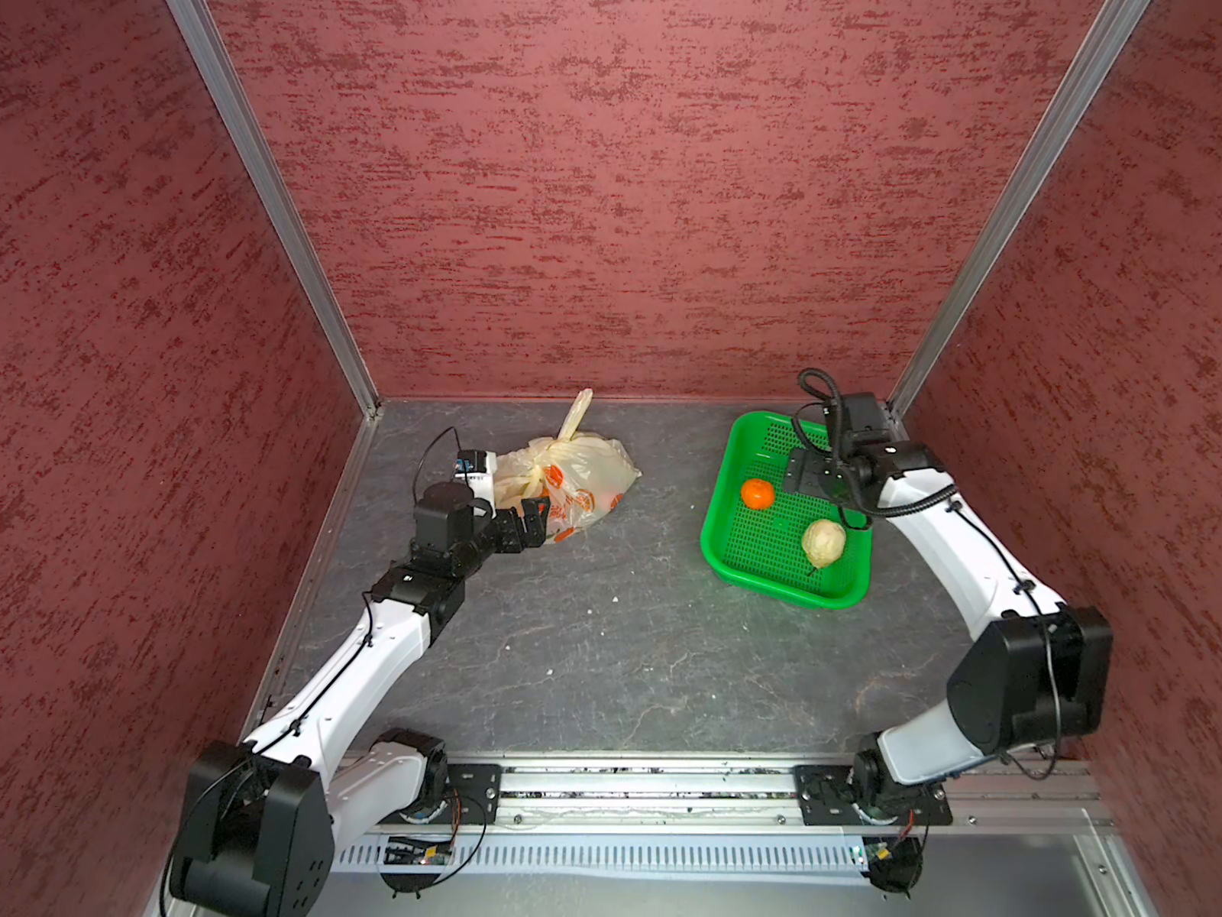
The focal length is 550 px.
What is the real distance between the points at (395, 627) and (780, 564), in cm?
67.7
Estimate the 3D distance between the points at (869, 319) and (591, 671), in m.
0.855
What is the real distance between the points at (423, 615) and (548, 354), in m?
0.722
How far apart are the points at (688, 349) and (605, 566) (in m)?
0.485
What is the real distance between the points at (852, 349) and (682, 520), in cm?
52.6
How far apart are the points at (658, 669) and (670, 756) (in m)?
0.121
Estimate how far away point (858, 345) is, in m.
1.158
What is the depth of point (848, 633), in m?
0.914
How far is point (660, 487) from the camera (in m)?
1.097
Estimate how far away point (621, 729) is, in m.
0.812
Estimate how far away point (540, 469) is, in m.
0.979
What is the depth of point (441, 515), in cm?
60.8
